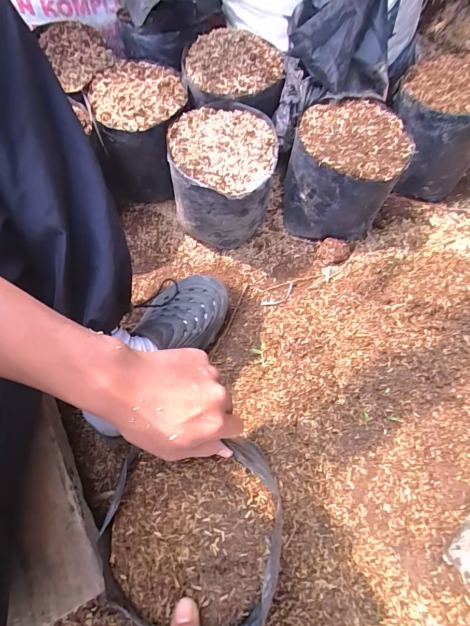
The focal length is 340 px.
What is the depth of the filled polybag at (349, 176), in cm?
55.8
